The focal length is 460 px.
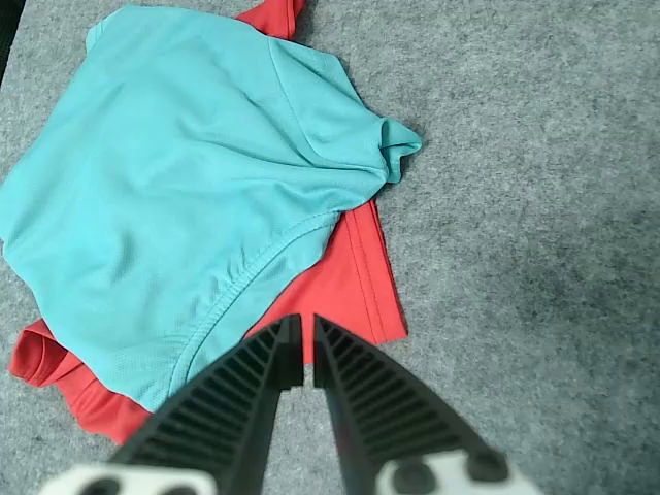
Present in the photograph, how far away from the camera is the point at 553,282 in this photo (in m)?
0.234

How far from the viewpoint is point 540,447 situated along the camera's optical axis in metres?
0.217

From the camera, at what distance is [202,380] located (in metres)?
0.103

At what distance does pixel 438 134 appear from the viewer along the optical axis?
273mm

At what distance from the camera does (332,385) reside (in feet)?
0.350

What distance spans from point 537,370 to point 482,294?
45mm

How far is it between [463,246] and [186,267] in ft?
0.542

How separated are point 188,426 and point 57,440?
289mm

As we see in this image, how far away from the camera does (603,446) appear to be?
210mm

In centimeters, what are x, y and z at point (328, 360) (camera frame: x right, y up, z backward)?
(0.0, -2.7, -11.1)

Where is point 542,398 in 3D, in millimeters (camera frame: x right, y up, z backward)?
(102, -71, -223)

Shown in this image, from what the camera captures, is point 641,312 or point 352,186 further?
point 352,186

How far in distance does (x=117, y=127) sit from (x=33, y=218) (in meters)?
0.090

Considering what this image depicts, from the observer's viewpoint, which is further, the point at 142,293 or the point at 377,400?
the point at 142,293

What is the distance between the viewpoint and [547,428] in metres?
0.219

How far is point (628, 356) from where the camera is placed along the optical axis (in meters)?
0.216

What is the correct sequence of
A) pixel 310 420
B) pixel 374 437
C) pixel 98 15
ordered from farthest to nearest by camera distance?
pixel 98 15 → pixel 310 420 → pixel 374 437

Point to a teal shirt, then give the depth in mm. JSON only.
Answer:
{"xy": [185, 196], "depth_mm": 300}

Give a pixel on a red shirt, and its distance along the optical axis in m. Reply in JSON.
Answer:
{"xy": [356, 274], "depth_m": 0.266}
